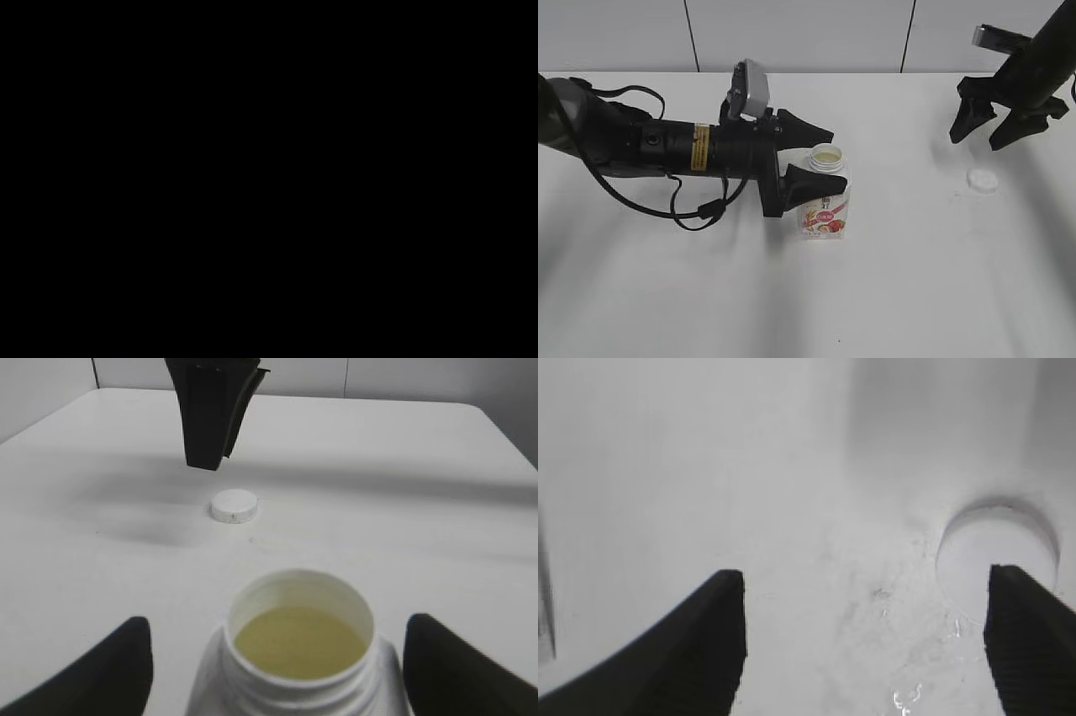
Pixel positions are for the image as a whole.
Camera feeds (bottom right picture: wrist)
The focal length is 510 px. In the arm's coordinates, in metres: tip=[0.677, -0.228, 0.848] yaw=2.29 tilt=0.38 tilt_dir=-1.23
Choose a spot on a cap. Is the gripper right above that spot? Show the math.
Cap: pixel (998, 549)
Spot straight below the gripper: (927, 519)
Gap right in the picture ~ 0.025 m
Gap up in the picture ~ -0.008 m
Picture right, in the arm's axes = (cos(yaw), sin(yaw)) = (cos(2.29), sin(2.29)) = (-0.659, 0.752)
Picture up, in the arm's axes = (-sin(yaw), cos(yaw)) = (-0.752, -0.659)
Move = gap right * picture right + gap up * picture up = 0.025 * (-0.659, 0.752) + (-0.008) * (-0.752, -0.659) = (-0.010, 0.024) m
Goal = tip + move = (0.677, -0.228) + (-0.010, 0.024) = (0.667, -0.204) m
Length of the move = sqrt((-0.010)**2 + 0.024**2) = 0.026 m
Lined up (within 0.02 m)? 0.026 >= 0.02, so no
